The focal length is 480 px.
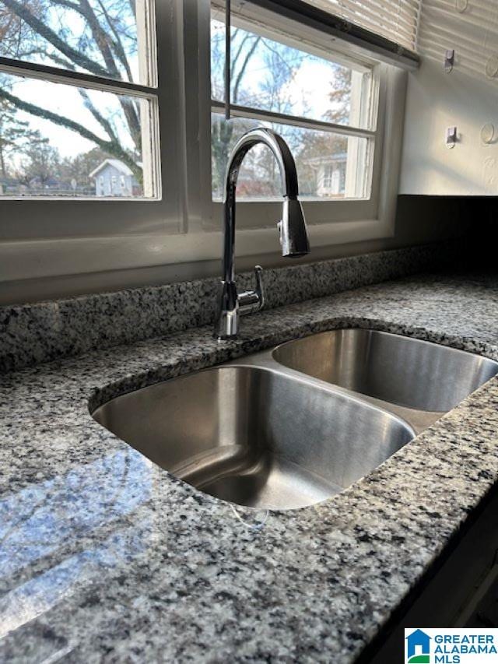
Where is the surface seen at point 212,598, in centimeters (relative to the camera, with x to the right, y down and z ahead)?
(-3, 19, 34)

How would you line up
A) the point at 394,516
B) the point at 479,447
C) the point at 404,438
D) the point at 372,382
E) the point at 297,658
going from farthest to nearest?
the point at 372,382, the point at 404,438, the point at 479,447, the point at 394,516, the point at 297,658

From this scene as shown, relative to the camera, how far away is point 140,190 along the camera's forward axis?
94cm

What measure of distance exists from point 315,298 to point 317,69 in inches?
24.4

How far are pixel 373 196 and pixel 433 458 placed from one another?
46.4 inches

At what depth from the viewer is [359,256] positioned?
1.44 meters

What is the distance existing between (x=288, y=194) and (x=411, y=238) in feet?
3.89

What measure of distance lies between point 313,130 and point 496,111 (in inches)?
20.2

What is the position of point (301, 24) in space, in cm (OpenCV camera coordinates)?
(12, -71, 111)

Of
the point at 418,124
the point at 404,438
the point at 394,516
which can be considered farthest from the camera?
the point at 418,124

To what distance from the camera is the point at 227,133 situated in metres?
1.07

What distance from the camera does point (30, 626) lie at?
31 centimetres

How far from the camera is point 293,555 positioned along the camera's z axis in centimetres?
38

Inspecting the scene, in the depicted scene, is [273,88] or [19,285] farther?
[273,88]

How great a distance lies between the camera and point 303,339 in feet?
3.33

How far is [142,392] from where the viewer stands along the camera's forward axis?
740 mm

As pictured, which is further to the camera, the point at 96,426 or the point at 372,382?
the point at 372,382

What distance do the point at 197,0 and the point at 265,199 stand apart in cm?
43

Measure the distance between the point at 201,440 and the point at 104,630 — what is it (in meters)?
0.52

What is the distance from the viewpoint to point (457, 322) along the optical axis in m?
1.07

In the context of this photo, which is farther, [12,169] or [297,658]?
[12,169]

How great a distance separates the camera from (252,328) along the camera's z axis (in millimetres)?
979

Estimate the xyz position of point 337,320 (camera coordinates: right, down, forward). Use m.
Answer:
(0.20, -0.03, 1.09)
